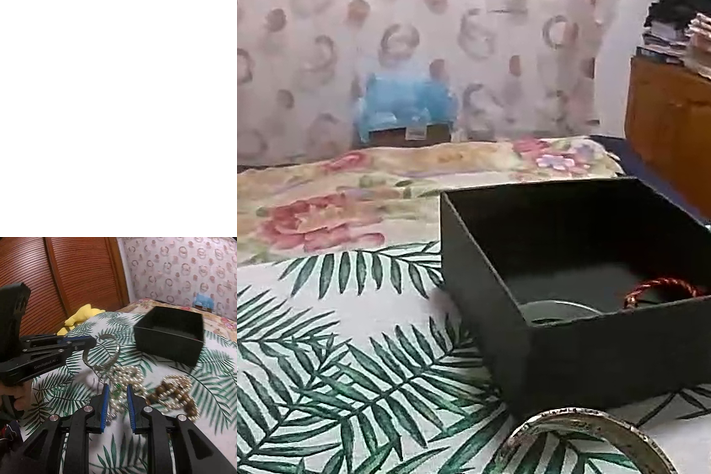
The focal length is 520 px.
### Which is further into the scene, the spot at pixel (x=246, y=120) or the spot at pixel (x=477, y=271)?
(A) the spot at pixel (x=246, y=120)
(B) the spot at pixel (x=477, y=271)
(A)

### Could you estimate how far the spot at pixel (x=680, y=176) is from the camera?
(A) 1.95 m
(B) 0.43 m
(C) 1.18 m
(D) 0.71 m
(A)

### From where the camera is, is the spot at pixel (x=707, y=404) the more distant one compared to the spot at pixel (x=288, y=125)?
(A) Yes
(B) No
(B)

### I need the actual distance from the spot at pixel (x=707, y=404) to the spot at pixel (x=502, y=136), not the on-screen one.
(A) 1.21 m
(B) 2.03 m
(B)

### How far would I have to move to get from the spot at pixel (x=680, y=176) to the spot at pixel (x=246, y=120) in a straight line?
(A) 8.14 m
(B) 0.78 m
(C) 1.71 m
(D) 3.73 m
(C)

